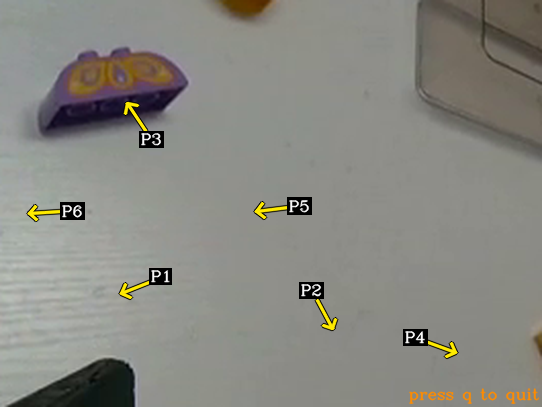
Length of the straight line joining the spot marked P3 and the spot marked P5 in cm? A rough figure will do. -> That's roughly 9 centimetres.
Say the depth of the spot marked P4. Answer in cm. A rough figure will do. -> Maybe 46 centimetres.
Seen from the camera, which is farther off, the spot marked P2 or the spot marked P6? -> Looks like the spot marked P2.
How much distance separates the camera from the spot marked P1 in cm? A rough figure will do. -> Its depth is about 38 centimetres.
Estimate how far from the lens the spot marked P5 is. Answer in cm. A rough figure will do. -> Depth: 43 centimetres.
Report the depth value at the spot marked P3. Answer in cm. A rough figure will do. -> 39 centimetres.
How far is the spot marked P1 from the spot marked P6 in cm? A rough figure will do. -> About 5 centimetres apart.
